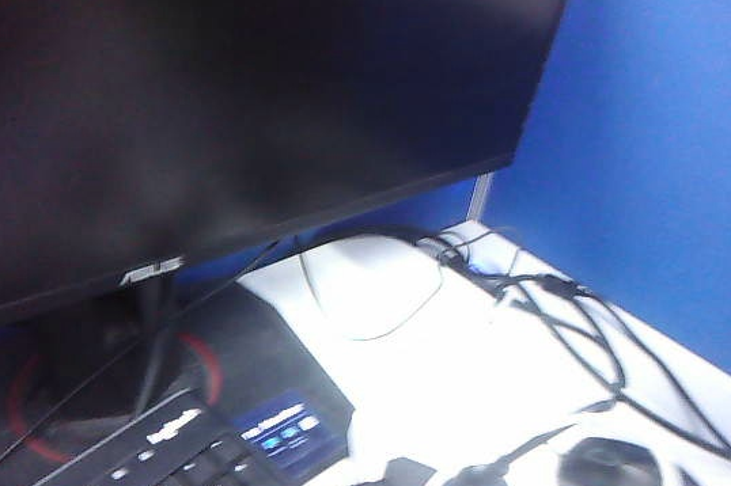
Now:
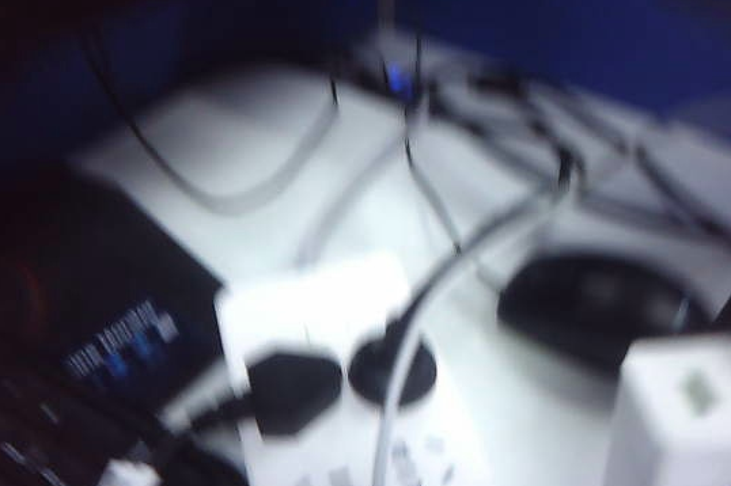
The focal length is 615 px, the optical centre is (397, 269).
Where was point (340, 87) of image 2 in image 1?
[444, 270]
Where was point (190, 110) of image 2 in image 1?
[331, 256]
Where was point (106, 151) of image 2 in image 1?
[267, 274]
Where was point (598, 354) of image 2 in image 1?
out of view
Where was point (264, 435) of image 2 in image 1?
out of view
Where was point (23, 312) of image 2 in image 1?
[205, 388]
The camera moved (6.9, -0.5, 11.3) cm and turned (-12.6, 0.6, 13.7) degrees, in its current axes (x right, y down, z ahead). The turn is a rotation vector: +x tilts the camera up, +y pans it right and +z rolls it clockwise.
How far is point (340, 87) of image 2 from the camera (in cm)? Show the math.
In image 1: (444, 270)
Lens distortion: small
Without the rotation = (444, 270) rotated by (12.6, -0.6, -13.7) degrees = (421, 123)
Shift in x = 421 - 340 = 81 px
Pixels from centre = 421 - 397 = 24 px
Depth = (focal length · move right - pixels from centre · move ahead) / shift = (615 · 6.9 - 24 · 11.3) / 81 = (4243.5 - 271.2) / 81 = 3972.3 / 81 = 49.0 cm
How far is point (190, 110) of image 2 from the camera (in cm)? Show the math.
In image 1: (331, 256)
Lens distortion: small
Without the rotation = (331, 256) rotated by (12.6, -0.6, -13.7) degrees = (305, 137)
Shift in x = 305 - 190 = 115 px
Pixels from centre = 305 - 397 = -92 px
Depth = (focal length · move right - pixels from centre · move ahead) / shift = (615 · 6.9 - (-92) · 11.3) / 115 = (4243.5 - (-1039.6)) / 115 = 5283.1 / 115 = 45.9 cm
